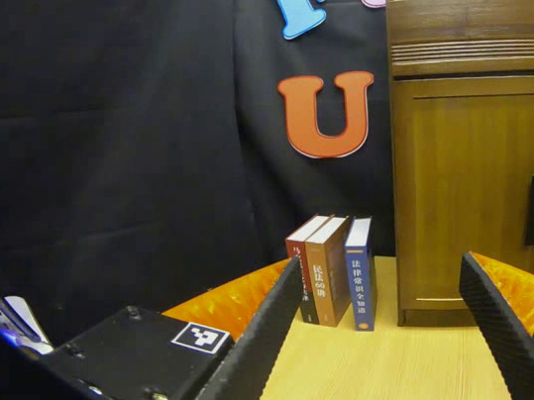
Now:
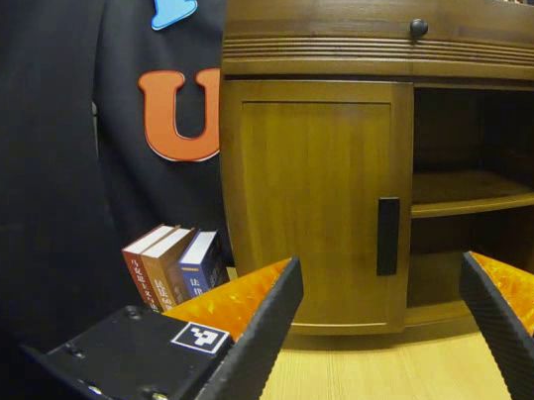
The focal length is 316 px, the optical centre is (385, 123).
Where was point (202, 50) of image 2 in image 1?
[339, 55]
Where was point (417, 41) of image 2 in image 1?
out of view
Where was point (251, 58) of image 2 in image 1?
[418, 61]
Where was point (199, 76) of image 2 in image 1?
[338, 79]
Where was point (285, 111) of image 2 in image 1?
[451, 105]
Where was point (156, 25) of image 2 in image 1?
[287, 34]
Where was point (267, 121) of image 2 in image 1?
[436, 114]
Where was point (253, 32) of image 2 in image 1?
[417, 38]
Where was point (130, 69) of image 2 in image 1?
[268, 77]
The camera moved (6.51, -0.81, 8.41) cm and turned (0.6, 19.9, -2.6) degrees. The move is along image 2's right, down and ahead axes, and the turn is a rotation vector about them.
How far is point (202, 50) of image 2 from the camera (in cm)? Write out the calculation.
In image 1: (339, 55)
Lens distortion: too large to triangulate
Estimated depth ≈ 76.1 cm
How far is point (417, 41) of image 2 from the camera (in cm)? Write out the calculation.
In image 1: out of view, so can't triangulate
Estimated depth ≈ 42.8 cm
